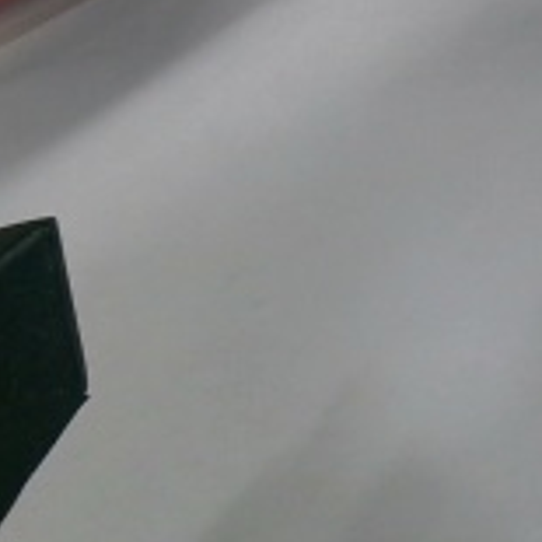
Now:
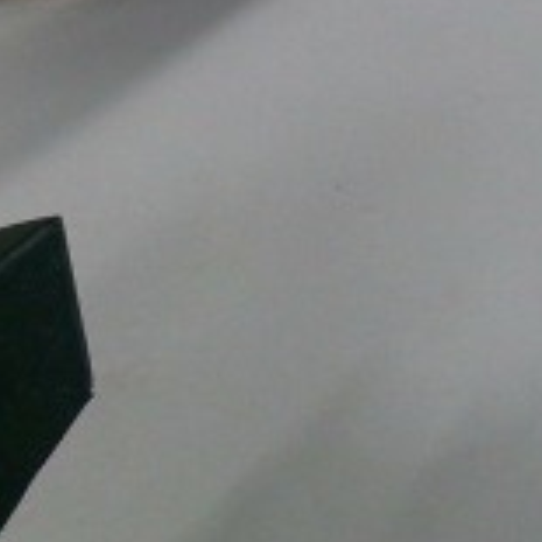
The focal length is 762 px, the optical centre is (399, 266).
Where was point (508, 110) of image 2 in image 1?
[406, 194]
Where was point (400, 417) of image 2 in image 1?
[290, 520]
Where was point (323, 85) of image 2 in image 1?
[221, 169]
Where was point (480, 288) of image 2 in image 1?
[375, 380]
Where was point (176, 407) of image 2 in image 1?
[54, 516]
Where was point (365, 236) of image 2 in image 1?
[259, 326]
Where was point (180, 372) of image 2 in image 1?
[59, 477]
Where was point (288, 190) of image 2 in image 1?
[181, 279]
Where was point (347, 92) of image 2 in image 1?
[245, 176]
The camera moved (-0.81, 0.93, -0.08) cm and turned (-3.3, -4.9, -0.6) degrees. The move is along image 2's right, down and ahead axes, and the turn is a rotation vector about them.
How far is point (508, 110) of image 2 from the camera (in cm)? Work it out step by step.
Same point in image 1: (406, 194)
Lens distortion: small
Without the rotation = (406, 194) rotated by (3.3, 4.9, 0.6) degrees = (473, 149)
Disparity in y = 149 − 110 = 39 px
Pixels from centre = 149 − 266 = -117 px
Depth = (focal length × move down − pixels from centre × move ahead) / disparity = (762 × 0.93 − (-117) × (-0.08)) / 39 = (708.66 − 9.36) / 39 = 699.3 / 39 = 17.9 cm
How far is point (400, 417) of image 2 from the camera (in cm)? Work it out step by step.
Same point in image 1: (290, 520)
Lens distortion: small
Without the rotation = (290, 520) rotated by (3.3, 4.9, 0.6) degrees = (355, 469)
Disparity in y = 469 − 417 = 52 px
Pixels from centre = 469 − 266 = 203 px
Depth = (focal length × move down − pixels from centre × move ahead) / disparity = (762 × 0.93 − 203 × (-0.08)) / 52 = (708.66 − (-16.24)) / 52 = 724.9 / 52 = 13.9 cm
